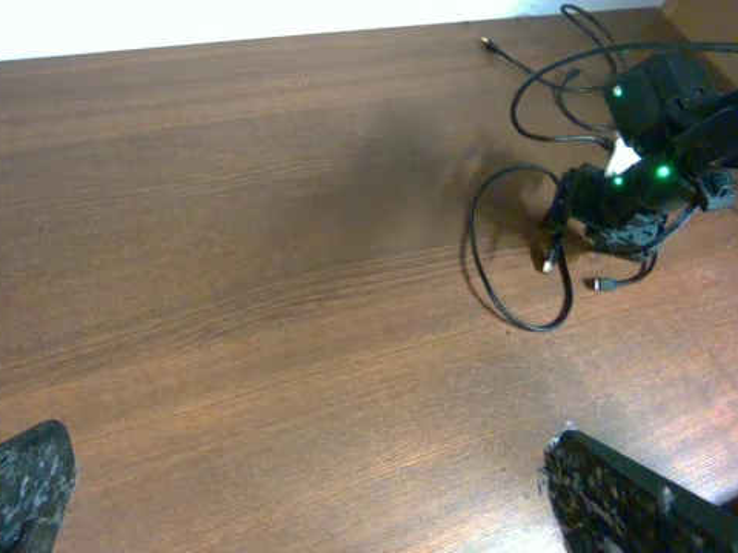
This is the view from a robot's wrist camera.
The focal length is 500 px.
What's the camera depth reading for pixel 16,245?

roughly 45.8 cm

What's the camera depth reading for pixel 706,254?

roughly 69.1 cm

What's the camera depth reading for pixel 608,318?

roughly 59.8 cm

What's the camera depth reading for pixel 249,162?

roughly 57.9 cm

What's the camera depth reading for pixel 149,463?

roughly 40.1 cm

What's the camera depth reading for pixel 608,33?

roughly 91.1 cm

